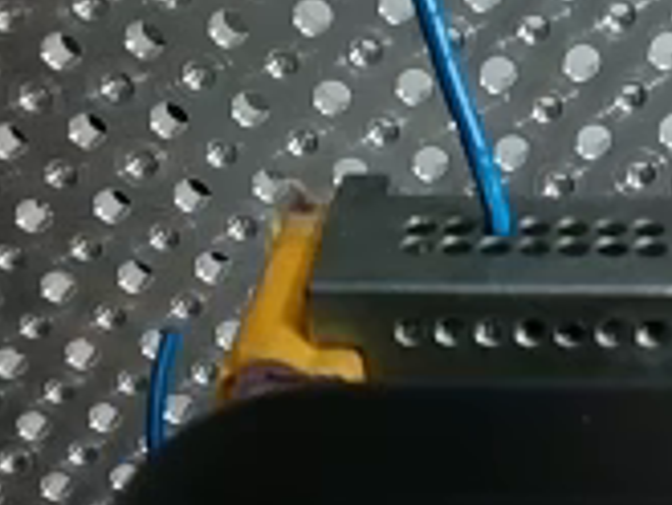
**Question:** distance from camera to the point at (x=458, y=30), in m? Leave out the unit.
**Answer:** 0.309

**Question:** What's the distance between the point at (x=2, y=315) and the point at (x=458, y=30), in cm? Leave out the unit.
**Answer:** 14.2

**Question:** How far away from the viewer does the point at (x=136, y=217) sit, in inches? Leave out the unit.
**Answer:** 12.9

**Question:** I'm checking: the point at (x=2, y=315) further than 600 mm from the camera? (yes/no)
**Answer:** No

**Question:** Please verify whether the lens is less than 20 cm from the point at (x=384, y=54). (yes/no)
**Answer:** No

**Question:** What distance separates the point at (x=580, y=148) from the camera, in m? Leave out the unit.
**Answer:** 0.317

